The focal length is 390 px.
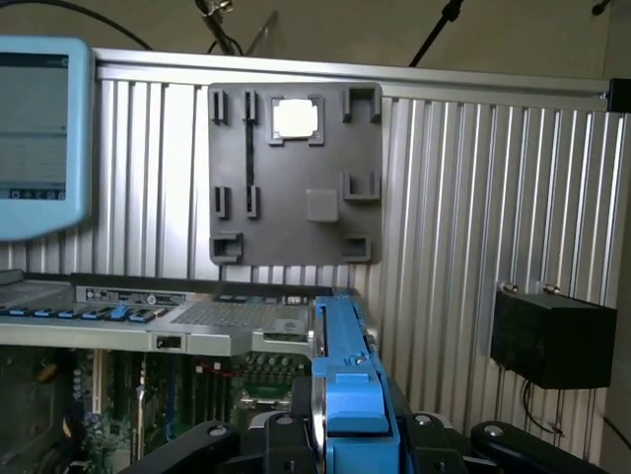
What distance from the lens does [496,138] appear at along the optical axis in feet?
1.547

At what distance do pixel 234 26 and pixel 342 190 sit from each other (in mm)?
1070

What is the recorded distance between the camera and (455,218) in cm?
47.8

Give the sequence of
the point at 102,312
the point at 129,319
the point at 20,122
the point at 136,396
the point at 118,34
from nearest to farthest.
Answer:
the point at 129,319 → the point at 102,312 → the point at 136,396 → the point at 20,122 → the point at 118,34

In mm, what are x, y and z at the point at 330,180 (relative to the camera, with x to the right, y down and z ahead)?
(19, -73, 465)

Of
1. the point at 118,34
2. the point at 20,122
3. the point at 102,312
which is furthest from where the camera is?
the point at 118,34

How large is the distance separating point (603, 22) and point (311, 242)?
1463mm

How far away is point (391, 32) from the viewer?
127.8 centimetres

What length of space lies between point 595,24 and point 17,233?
5.544 ft

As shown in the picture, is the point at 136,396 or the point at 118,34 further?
the point at 118,34

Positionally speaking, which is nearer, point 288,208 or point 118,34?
point 288,208

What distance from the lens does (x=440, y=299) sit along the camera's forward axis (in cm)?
48.1

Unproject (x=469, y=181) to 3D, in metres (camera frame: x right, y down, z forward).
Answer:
(0.191, -0.074, 0.476)

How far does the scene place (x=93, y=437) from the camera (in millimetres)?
468

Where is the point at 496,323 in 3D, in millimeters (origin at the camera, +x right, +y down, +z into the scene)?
(217, 98, 460)

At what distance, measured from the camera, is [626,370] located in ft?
1.746

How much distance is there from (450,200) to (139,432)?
1.418 ft

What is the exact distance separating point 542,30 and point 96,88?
1415 millimetres

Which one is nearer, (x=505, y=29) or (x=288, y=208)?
(x=288, y=208)

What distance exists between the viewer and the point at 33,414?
403 mm

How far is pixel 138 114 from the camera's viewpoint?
0.464m

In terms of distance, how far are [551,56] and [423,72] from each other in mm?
1135

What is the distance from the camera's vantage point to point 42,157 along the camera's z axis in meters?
0.431
